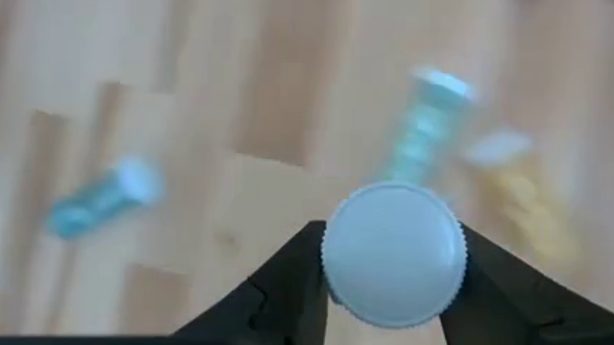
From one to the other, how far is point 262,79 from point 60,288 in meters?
0.171

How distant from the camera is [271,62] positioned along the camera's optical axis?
0.864ft

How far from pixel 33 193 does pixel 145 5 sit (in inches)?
5.25

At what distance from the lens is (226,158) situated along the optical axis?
0.869ft

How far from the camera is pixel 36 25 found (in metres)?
0.298

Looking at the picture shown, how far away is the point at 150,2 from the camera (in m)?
0.282

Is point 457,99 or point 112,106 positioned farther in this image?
point 112,106

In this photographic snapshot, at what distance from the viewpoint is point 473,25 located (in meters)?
0.241

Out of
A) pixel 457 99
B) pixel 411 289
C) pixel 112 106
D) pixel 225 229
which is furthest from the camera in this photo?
pixel 112 106

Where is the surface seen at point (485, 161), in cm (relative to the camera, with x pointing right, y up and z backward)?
(9.3, 0.6, -23.5)

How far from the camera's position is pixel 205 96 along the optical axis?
27.0 centimetres

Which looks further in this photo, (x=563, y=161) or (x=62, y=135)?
(x=62, y=135)

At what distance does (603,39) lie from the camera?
22.7cm

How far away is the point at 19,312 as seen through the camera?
11.25 inches

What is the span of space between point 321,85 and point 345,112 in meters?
0.021

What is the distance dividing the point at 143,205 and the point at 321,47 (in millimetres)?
136

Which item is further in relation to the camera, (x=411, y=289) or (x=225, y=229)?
(x=225, y=229)

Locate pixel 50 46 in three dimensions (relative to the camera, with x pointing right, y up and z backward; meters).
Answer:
(-0.160, 0.079, -0.295)

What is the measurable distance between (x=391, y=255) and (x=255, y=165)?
7.38 inches

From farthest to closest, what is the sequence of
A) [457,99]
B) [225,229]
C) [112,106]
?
[112,106]
[225,229]
[457,99]

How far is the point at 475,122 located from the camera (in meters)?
0.237

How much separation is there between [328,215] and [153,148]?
0.110 metres

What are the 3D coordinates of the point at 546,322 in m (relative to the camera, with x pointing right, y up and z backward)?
(0.032, -0.020, -0.060)
